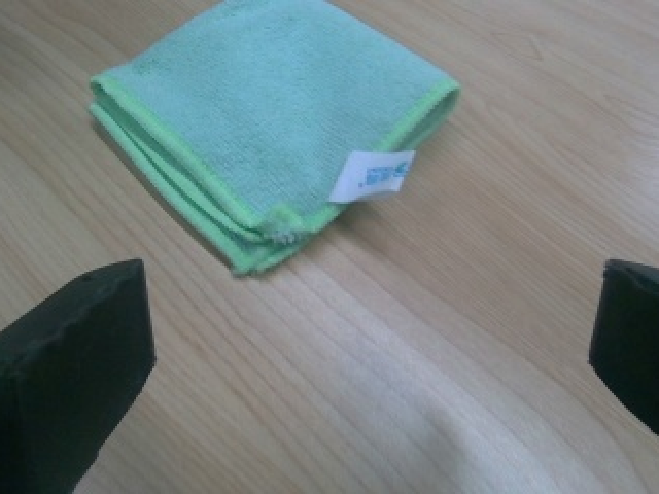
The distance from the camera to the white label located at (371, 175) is 175 mm.
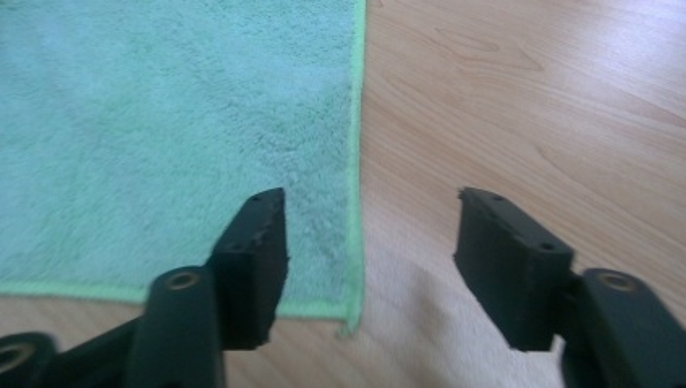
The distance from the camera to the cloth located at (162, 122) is 177 mm.
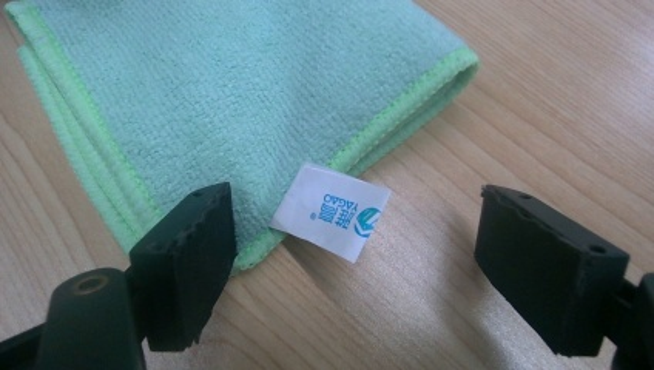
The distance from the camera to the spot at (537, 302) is 69 mm.
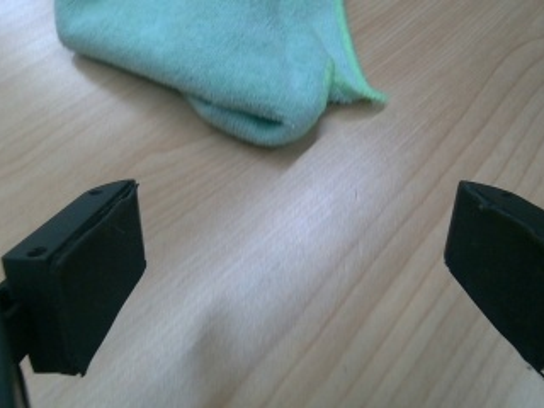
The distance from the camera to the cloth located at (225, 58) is 172 mm.
